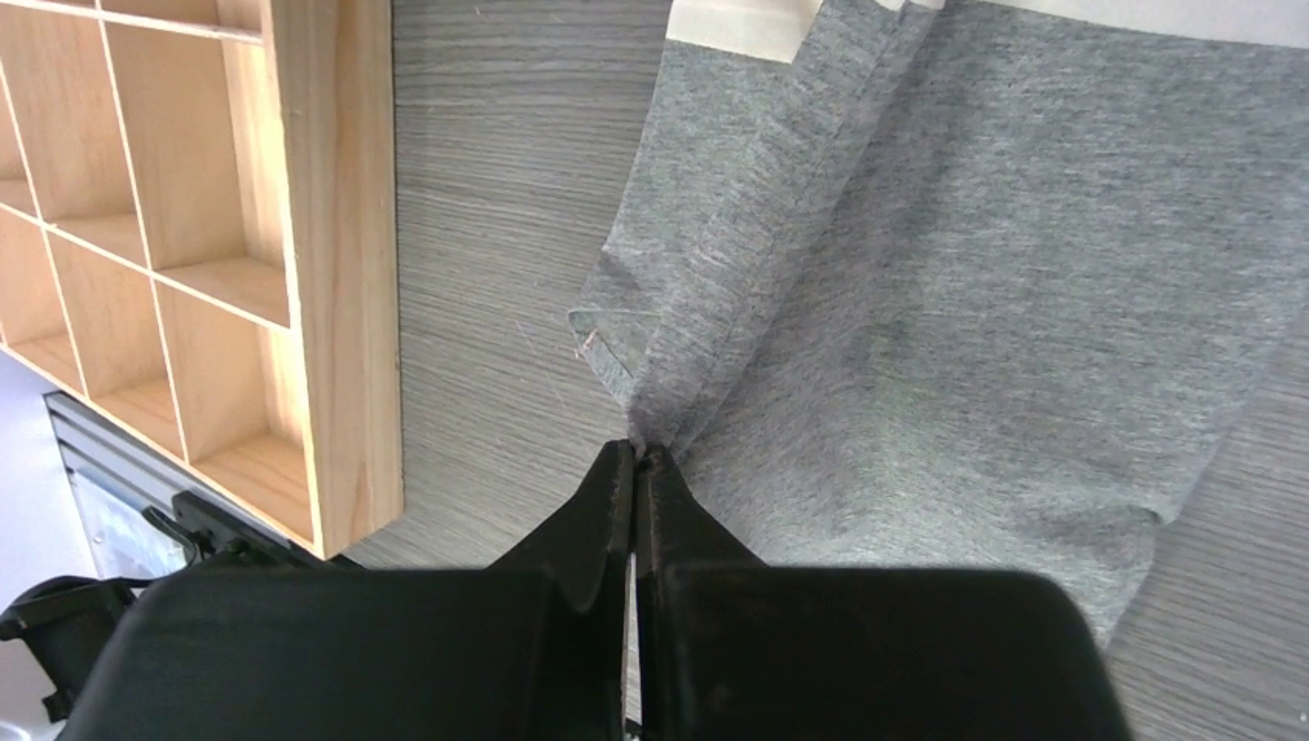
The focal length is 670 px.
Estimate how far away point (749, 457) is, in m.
0.209
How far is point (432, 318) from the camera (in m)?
0.296
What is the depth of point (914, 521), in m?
0.206
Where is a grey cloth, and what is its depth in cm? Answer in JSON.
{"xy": [934, 315], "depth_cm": 18.6}
